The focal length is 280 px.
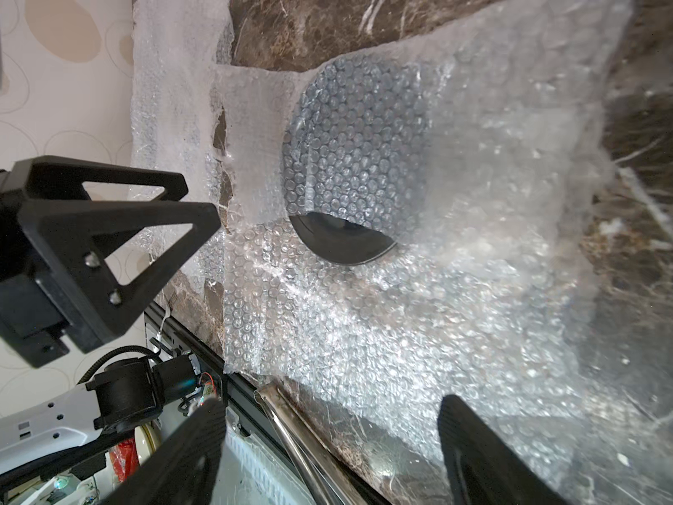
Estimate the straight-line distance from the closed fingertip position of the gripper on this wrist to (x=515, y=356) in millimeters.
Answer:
139

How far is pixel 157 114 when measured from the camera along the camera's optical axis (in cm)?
48.9

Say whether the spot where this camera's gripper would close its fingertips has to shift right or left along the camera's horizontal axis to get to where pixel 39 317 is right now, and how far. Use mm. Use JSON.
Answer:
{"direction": "left", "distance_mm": 129}

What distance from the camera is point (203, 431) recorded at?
0.081 m

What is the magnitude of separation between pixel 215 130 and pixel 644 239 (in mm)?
419

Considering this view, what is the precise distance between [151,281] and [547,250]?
22.0 centimetres

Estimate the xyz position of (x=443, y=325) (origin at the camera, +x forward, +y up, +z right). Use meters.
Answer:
(0.206, -0.049, 0.077)

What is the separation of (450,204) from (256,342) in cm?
29.2

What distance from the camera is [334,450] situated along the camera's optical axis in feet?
0.970

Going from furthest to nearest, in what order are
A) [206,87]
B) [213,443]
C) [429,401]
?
[206,87]
[429,401]
[213,443]

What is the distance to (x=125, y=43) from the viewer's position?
23.40 inches

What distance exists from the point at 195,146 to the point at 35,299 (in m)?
0.352

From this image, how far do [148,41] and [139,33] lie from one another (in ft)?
0.110

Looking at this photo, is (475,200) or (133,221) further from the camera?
(475,200)

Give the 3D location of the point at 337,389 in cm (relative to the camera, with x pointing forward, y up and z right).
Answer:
(28.4, -12.7, 0.1)

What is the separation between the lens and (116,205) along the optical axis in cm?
13.2

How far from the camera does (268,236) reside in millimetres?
330

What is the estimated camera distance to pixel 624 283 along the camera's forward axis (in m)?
0.144

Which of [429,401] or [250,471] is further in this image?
[250,471]

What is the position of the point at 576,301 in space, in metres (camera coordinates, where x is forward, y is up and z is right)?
(0.156, -0.025, 0.129)

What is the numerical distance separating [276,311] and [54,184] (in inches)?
8.69

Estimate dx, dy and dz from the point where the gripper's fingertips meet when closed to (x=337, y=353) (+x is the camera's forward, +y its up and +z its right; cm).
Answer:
(18.2, -4.2, 0.2)

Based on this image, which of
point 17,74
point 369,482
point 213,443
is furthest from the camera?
point 17,74

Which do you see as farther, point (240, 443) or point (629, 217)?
point (240, 443)

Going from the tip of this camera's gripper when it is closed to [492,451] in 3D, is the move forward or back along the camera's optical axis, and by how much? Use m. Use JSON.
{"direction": "back", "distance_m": 0.025}

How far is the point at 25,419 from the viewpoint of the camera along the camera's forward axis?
322 millimetres

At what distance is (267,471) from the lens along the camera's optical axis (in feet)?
1.243
